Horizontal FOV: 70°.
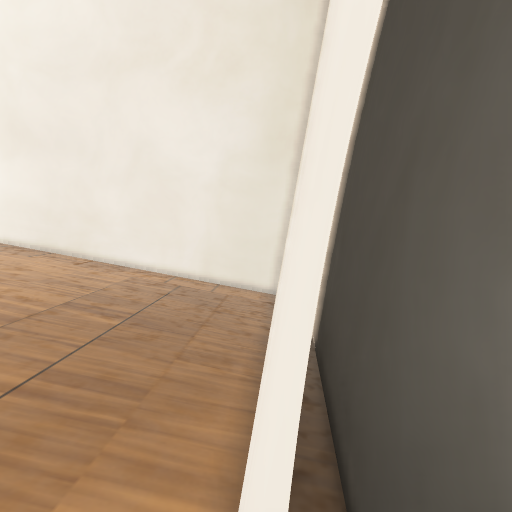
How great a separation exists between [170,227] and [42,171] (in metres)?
0.59

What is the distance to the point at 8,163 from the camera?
4.985 ft

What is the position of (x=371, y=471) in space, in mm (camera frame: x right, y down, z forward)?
(112, 210, 352)

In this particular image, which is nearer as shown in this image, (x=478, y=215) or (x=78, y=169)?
(x=478, y=215)

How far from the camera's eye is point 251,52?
138.6cm

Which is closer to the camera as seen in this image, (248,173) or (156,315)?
(156,315)

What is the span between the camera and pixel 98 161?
1483 millimetres

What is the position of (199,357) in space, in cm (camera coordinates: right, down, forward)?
(-11.7, 21.0, 74.9)

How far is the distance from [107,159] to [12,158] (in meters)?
0.41

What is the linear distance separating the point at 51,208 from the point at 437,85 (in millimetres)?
1558

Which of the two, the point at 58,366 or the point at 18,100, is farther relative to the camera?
the point at 18,100

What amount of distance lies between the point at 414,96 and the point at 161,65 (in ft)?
4.14

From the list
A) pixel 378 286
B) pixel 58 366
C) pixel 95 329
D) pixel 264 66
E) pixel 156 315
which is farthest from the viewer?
pixel 264 66

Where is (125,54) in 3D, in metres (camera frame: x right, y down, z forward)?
(-0.515, -0.796, 1.430)

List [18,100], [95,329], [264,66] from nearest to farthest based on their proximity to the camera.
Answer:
[95,329] < [264,66] < [18,100]

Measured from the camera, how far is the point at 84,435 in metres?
0.46

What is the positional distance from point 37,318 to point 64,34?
1.24 meters

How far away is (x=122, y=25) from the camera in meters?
1.42

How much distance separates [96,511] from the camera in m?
0.35

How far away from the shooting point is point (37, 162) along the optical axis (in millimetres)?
1507

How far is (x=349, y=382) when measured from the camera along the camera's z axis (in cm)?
50.2

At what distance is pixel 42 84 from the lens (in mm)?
1472

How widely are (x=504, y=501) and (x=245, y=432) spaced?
15.79 inches
